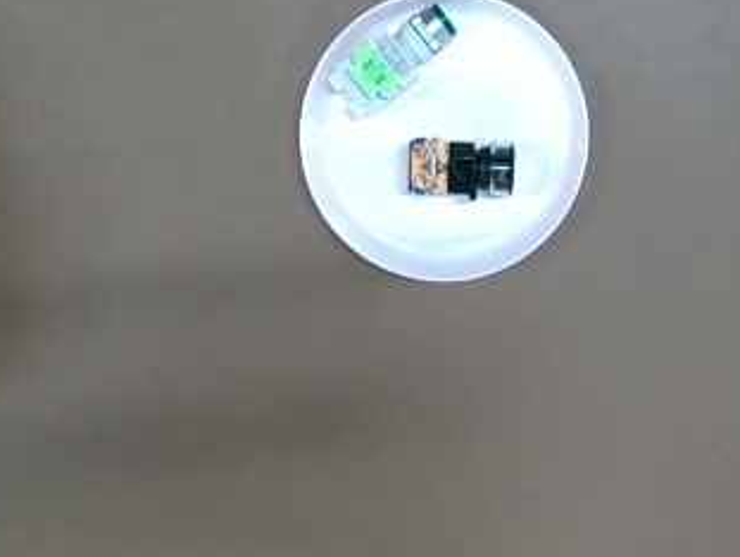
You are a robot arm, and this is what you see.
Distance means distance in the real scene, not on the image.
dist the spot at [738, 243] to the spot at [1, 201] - 50 cm.
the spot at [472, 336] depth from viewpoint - 62 cm.
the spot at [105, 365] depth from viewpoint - 65 cm.
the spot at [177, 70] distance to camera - 61 cm.
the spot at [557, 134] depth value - 59 cm.
